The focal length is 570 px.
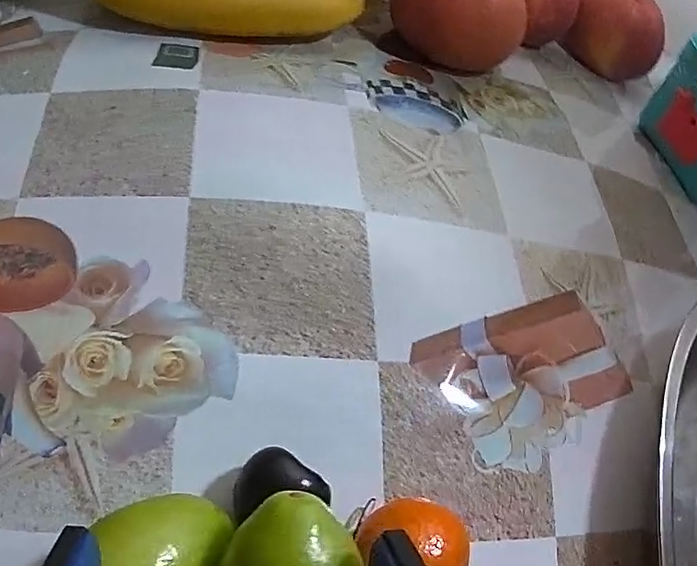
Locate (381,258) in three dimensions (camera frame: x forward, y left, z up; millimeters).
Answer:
(213, -13, 9)

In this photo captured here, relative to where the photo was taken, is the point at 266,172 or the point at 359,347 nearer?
the point at 359,347

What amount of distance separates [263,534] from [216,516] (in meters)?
0.028

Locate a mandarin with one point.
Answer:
[431,542]

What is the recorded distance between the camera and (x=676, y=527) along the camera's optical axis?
0.638 ft

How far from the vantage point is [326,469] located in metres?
0.169

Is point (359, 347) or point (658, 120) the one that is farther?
point (658, 120)

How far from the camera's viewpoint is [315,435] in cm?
17.4

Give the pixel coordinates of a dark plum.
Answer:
[275, 476]

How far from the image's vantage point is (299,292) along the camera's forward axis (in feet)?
0.648

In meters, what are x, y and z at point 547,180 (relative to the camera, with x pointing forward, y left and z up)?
(0.268, -0.101, 0.054)

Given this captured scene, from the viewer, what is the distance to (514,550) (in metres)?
0.172

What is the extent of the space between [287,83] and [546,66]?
0.188 meters

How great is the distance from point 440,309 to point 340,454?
0.223ft

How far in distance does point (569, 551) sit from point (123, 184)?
0.705 ft

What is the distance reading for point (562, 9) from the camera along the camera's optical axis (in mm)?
315

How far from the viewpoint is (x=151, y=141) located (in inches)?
8.47

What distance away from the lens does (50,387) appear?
0.158 m

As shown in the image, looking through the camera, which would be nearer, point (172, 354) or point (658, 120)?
point (172, 354)
